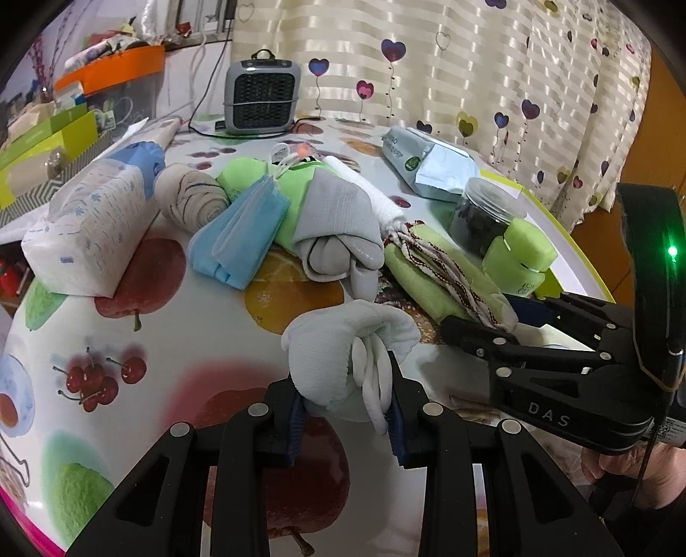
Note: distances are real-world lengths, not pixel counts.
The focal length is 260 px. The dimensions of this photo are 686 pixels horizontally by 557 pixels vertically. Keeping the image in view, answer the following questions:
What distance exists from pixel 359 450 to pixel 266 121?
443mm

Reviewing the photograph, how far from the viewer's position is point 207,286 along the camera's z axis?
161 mm

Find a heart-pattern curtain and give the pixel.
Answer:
(471, 64)

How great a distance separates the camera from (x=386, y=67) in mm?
467

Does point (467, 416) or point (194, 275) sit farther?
point (194, 275)

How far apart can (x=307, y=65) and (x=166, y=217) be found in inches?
19.78

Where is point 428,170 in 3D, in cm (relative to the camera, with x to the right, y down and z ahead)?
(9.6, -13.5, 26.4)

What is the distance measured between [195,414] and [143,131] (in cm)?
57.7

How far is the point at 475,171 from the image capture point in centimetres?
28.0

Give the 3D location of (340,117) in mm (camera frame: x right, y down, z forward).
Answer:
(-5, -416, 534)

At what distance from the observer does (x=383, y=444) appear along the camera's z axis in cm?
11.7

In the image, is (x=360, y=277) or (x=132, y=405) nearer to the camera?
(x=132, y=405)

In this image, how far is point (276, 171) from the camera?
0.652ft

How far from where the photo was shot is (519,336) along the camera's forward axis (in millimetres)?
143

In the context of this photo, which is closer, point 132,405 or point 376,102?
point 132,405

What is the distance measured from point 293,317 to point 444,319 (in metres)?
0.095

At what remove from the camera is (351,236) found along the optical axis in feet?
0.516

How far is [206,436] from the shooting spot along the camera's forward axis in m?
0.066

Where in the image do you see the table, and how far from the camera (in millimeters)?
(128, 385), 106 millimeters

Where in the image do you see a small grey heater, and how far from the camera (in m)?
(261,97), 0.311 m
